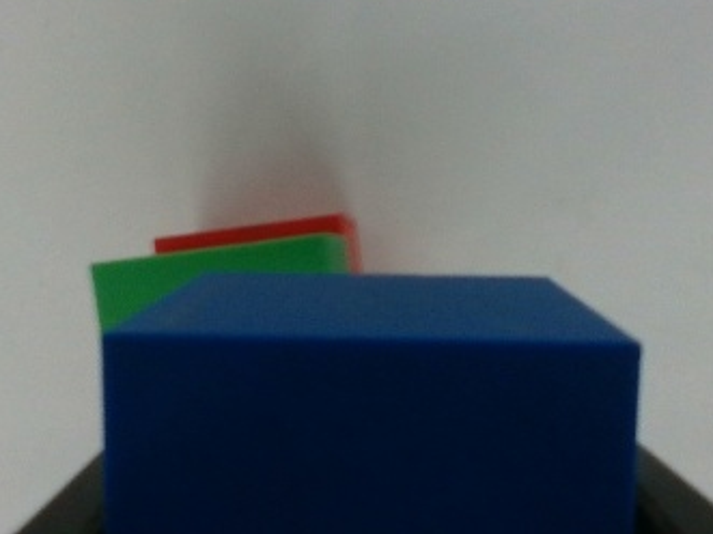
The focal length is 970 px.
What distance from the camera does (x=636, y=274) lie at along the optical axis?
286 millimetres

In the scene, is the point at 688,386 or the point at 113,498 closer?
the point at 113,498

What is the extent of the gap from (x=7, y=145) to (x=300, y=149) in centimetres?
8.7

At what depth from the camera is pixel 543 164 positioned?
0.943ft

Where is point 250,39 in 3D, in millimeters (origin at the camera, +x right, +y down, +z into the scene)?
(-31, -67, 289)

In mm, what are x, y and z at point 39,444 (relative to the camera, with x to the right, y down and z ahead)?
(-93, 52, 280)

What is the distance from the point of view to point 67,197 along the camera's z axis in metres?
0.285

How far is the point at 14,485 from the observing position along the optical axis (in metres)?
0.279

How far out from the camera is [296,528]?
0.331 feet

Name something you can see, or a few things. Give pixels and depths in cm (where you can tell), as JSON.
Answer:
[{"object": "blue cube", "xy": [371, 470], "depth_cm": 10.1}, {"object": "green cube", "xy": [138, 291]}]

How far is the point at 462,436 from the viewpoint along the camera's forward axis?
10.1cm

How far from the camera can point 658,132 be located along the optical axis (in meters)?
0.288

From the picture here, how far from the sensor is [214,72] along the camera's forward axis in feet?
0.945

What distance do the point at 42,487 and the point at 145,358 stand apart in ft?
0.661

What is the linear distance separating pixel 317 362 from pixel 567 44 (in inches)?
8.43

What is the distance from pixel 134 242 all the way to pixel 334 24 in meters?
0.087

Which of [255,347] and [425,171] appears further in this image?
[425,171]
